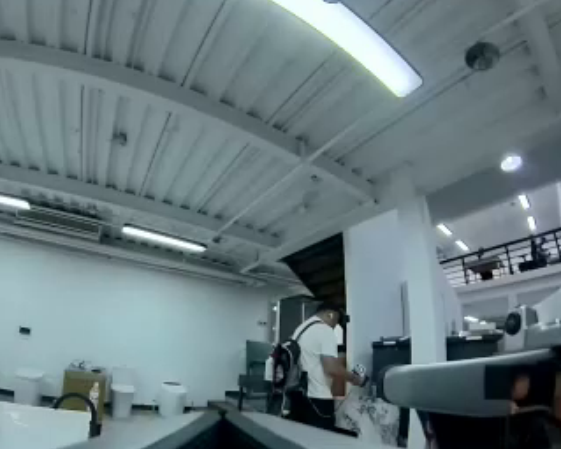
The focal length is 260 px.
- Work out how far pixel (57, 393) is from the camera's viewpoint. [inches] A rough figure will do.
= 97
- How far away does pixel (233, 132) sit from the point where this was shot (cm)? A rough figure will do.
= 202
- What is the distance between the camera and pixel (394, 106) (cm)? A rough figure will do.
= 205
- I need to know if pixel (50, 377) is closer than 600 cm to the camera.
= yes
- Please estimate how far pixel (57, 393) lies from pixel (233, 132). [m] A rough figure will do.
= 4.26
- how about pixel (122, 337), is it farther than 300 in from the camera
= no
